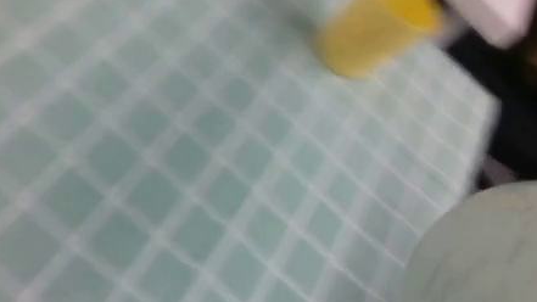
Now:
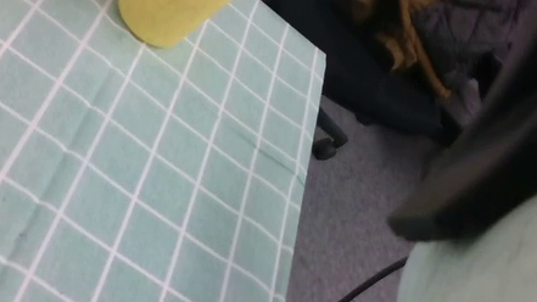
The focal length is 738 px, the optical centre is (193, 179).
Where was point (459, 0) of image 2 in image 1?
out of view
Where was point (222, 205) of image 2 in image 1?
[385, 209]
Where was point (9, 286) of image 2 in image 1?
[220, 233]
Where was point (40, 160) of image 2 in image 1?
[248, 148]
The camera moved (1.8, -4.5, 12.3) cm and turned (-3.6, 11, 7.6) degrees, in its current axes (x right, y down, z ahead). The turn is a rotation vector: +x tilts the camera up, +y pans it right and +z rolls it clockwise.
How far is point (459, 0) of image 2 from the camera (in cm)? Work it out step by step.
Match in image 1: out of view, so can't triangulate
Estimated depth ≈ 159.4 cm
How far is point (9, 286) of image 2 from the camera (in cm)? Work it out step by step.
Match in image 1: (220, 233)
Lens distortion: small
Without the rotation = (220, 233) rotated by (3.6, -11, -7.6) degrees = (82, 192)
Disparity in y = 192 − 286 = -94 px
Pixels from centre = 192 − 179 = 13 px
Depth = (focal length × move down − pixels from centre × move ahead) / disparity = (738 × (-4.5) − 13 × 12.3) / (-94) = (-3321 − 159.9) / (-94) = -3480.9 / (-94) = 37.0 cm
